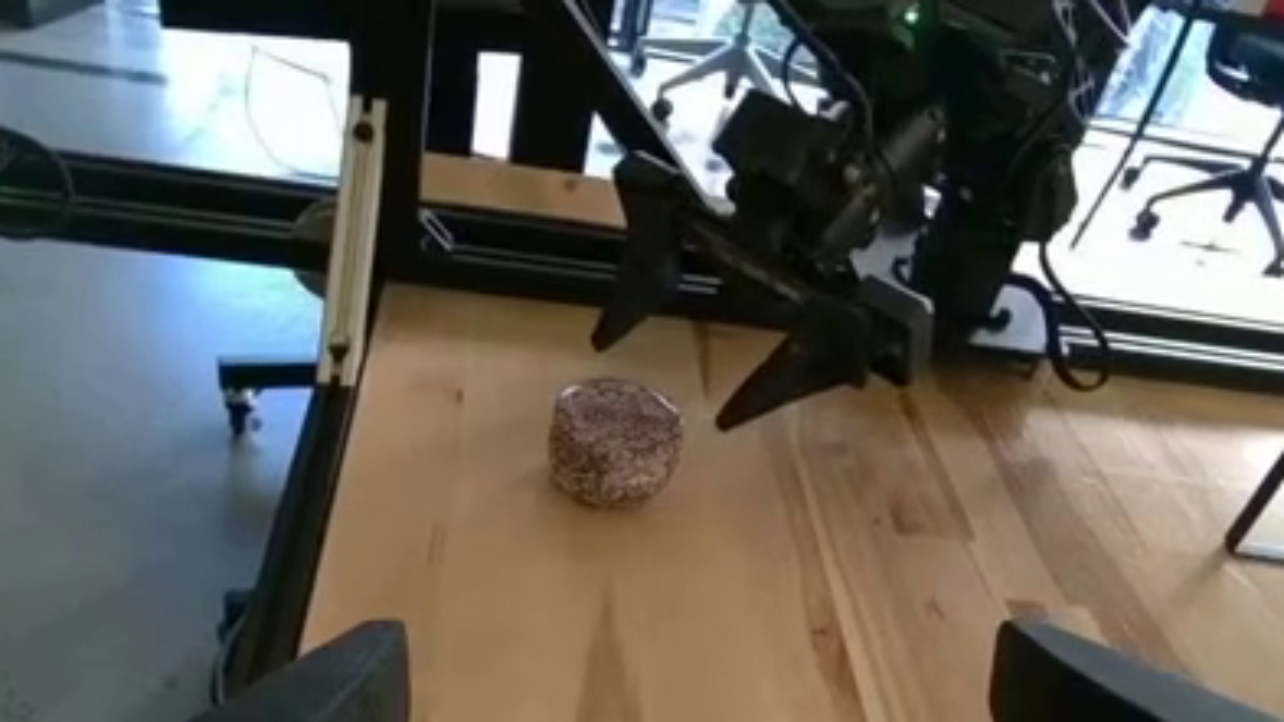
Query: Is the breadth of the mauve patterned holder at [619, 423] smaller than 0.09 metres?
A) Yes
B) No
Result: A
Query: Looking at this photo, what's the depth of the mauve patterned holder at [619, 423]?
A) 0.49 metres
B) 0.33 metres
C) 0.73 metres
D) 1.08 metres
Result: A
